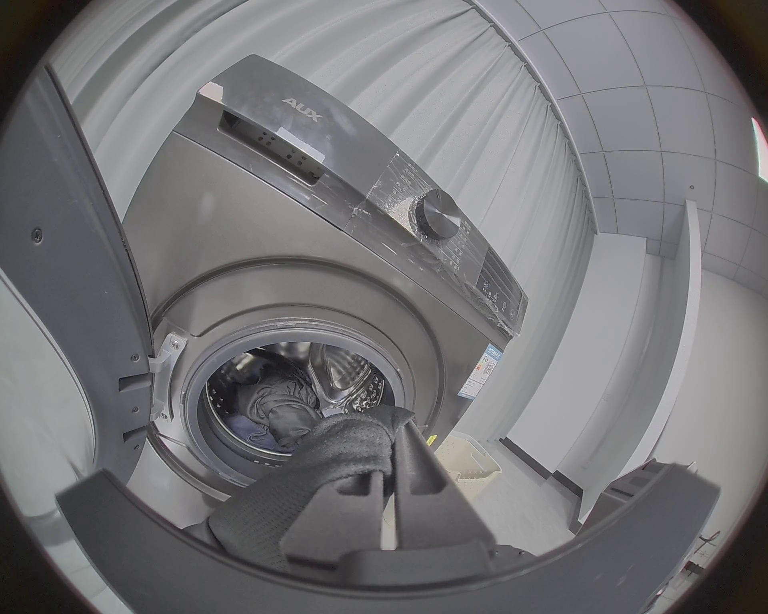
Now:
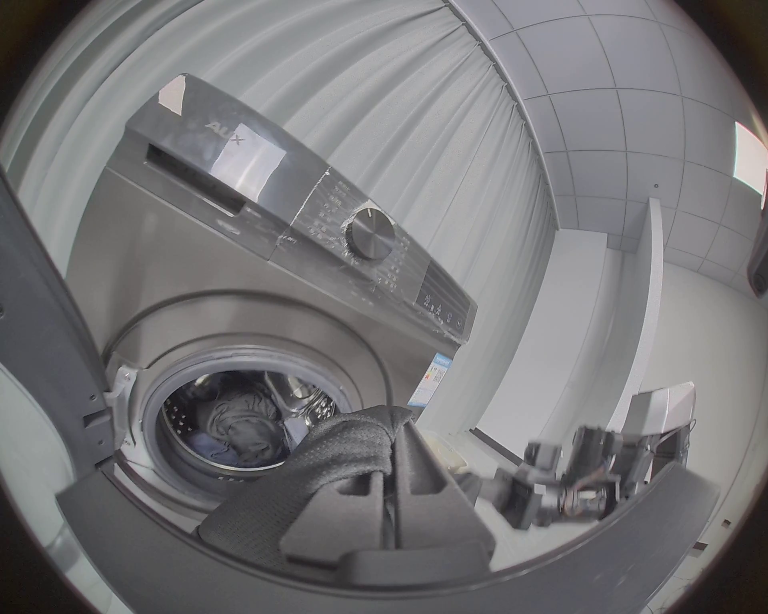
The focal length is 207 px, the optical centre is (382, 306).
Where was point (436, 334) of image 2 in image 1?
[492, 322]
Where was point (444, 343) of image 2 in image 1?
[497, 333]
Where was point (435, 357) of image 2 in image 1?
[487, 347]
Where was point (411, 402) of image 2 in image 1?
[461, 393]
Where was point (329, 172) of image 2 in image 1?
[399, 153]
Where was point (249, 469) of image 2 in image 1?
[286, 454]
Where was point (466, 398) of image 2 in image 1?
[499, 406]
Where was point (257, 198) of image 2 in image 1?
[336, 169]
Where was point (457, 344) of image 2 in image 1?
[509, 336]
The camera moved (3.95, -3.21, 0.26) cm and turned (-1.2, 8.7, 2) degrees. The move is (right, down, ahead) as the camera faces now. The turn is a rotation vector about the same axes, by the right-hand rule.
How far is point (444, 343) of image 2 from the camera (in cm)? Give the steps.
Match in image 1: (497, 333)
Lens distortion: too large to triangulate
Depth by eye: about 36.7 cm
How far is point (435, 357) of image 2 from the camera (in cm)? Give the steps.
Match in image 1: (487, 347)
Lens distortion: too large to triangulate
Depth by eye: about 36.4 cm
